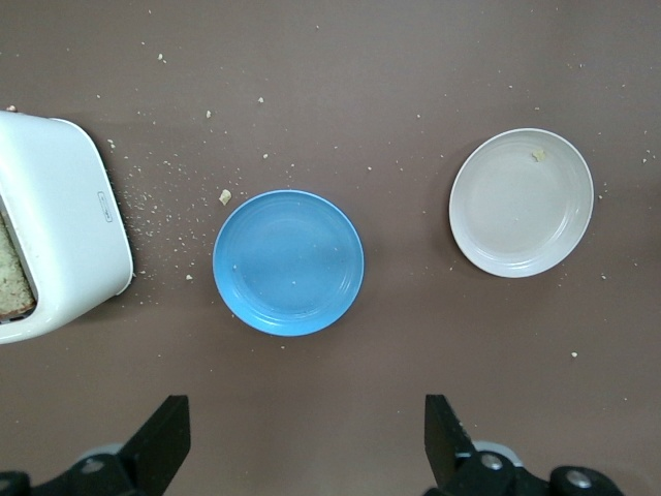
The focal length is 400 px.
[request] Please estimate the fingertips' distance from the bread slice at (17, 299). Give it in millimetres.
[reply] About 347 millimetres from the bread slice at (17, 299).
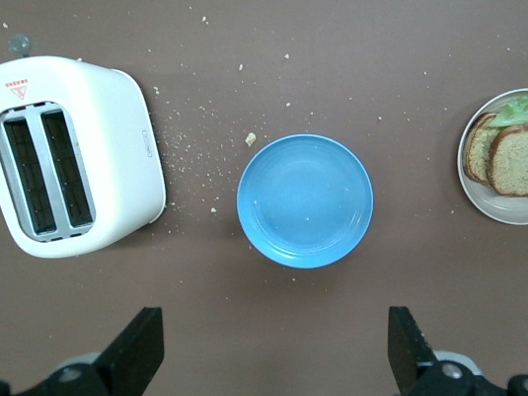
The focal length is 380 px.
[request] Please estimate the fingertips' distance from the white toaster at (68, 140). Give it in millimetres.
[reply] About 374 millimetres from the white toaster at (68, 140).
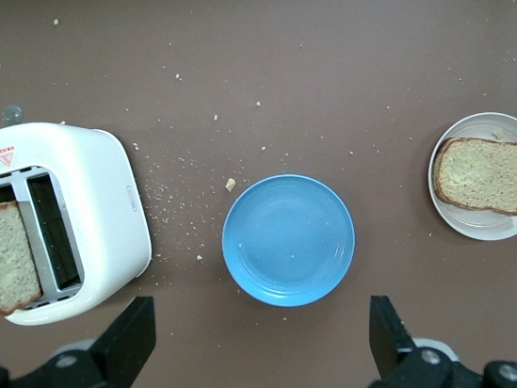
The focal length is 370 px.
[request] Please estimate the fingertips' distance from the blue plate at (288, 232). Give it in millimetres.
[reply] About 399 millimetres from the blue plate at (288, 232).
